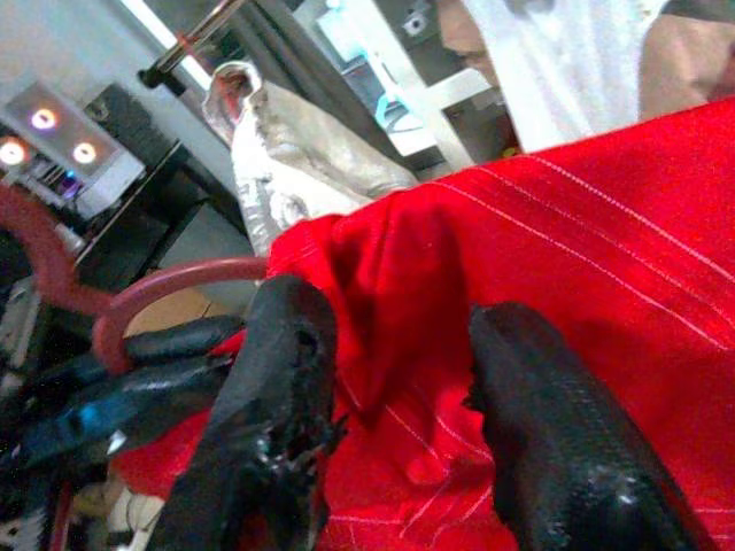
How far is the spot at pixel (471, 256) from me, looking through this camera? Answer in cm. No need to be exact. 11
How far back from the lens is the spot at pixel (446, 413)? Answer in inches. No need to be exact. 5
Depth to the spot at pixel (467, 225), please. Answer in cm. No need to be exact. 10
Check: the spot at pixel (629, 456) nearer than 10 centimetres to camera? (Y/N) Y
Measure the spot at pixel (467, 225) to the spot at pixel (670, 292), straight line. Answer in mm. 47
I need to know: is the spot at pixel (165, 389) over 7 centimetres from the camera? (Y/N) Y
